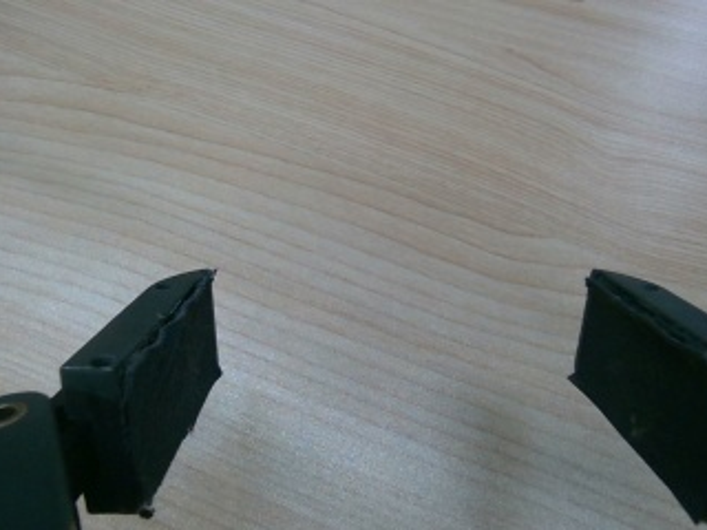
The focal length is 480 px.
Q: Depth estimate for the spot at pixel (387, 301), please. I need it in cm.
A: Approximately 14.0 centimeters.
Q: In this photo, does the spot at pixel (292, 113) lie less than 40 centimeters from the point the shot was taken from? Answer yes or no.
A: Yes.
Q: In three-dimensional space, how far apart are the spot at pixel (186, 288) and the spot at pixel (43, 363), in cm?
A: Approximately 7.0 centimeters.
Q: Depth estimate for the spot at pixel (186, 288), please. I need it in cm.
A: Approximately 8.4 centimeters.
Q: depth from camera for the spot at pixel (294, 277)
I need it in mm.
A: Approximately 143 millimeters.
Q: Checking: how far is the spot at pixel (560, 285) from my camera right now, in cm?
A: Approximately 14.5 centimeters.
